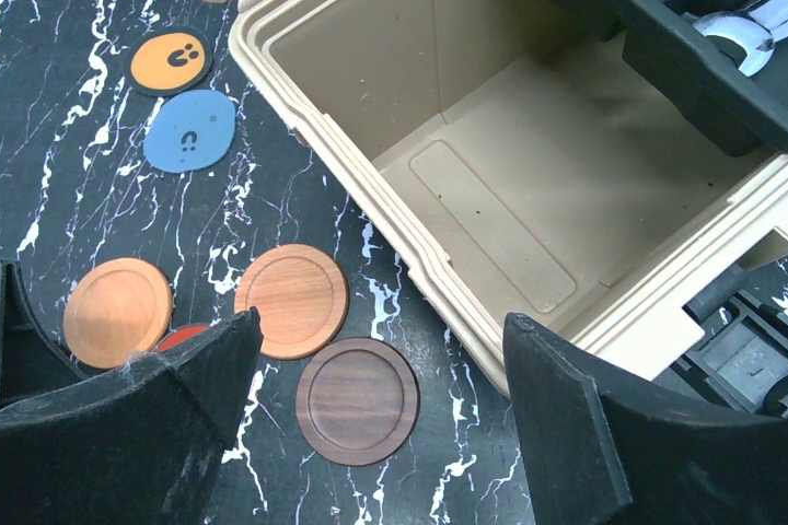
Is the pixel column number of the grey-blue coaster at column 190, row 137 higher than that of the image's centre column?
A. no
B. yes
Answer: A.
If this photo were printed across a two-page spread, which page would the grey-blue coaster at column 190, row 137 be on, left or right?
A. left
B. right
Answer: A.
